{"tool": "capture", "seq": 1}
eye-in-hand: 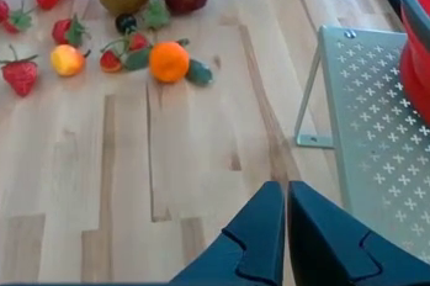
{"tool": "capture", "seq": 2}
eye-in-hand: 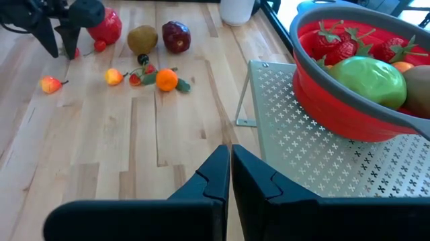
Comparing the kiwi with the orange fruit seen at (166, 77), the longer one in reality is the kiwi.
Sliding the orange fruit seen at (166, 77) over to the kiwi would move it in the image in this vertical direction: up.
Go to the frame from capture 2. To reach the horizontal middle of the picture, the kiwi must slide right.
